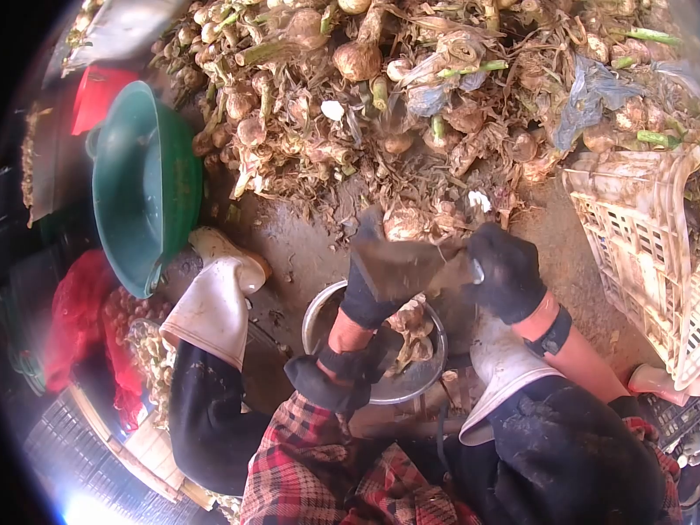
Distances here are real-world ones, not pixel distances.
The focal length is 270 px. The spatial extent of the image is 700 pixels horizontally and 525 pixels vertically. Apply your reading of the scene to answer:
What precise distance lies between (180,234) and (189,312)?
0.235 metres

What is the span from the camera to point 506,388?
8.89 inches

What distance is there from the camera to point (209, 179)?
0.550 meters

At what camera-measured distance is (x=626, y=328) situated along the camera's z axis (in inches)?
14.93

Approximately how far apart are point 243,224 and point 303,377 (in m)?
0.429

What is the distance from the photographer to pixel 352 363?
0.260m

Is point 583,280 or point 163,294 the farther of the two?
point 163,294

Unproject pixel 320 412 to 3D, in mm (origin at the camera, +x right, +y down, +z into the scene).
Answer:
(-36, 158, 253)

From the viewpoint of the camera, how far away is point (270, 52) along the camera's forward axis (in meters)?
0.235

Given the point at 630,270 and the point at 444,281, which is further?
the point at 630,270

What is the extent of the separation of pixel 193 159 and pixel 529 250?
0.646m

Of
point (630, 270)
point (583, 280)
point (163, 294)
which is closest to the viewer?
point (630, 270)

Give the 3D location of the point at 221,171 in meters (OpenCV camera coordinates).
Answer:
(-0.290, -0.200, 0.526)

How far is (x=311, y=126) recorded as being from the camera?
33.6 cm

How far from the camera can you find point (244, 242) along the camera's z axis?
598mm

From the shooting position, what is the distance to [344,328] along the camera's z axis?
25.7 centimetres

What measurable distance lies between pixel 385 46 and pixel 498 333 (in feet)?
1.481

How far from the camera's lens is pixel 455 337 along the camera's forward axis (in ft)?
1.712

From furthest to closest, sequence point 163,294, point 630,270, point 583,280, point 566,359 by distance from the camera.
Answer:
point 163,294, point 583,280, point 630,270, point 566,359

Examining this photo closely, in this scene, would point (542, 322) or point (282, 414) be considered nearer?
point (542, 322)

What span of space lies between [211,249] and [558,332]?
2.062 feet

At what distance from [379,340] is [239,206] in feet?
1.479

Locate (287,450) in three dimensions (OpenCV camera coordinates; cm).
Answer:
(-7.0, 18.5, 21.6)
